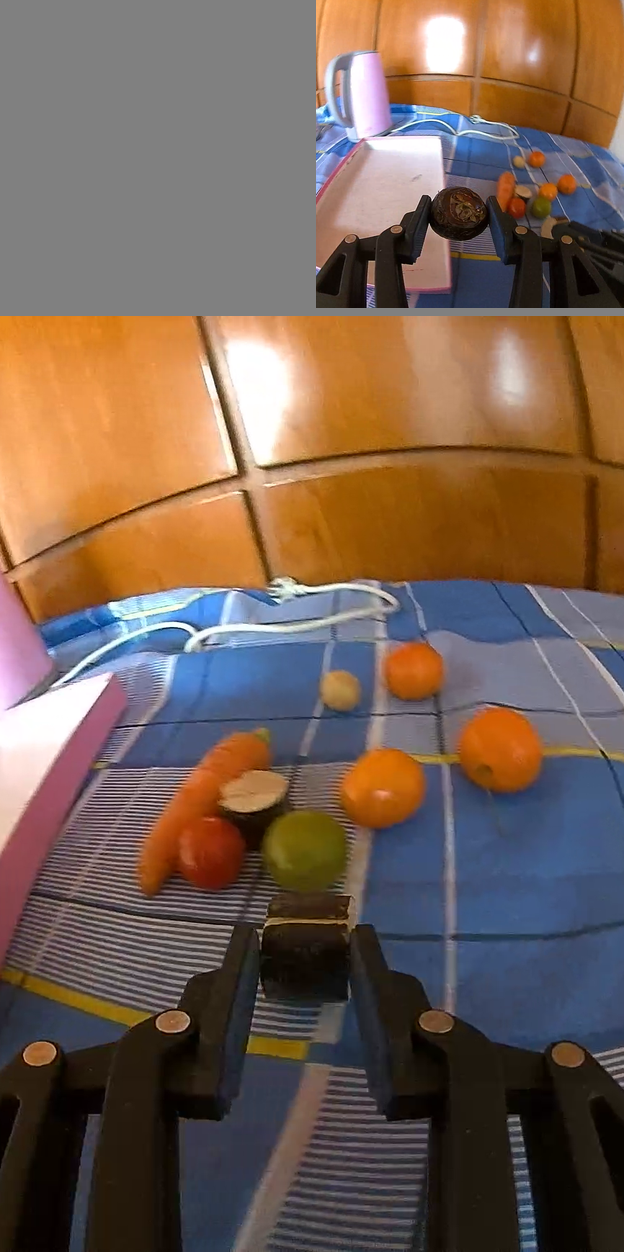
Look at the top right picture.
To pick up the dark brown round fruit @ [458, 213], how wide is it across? 3.8 centimetres.
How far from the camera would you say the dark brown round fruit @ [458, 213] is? 9.6 centimetres.
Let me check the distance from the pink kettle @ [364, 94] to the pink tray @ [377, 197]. 26.1 centimetres.
